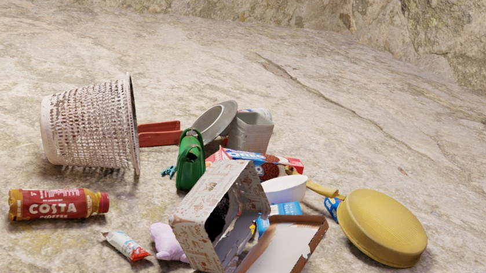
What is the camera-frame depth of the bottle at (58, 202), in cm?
97.8
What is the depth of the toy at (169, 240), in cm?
95.4
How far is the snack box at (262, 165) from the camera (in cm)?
130.1
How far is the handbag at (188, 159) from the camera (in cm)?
118.9
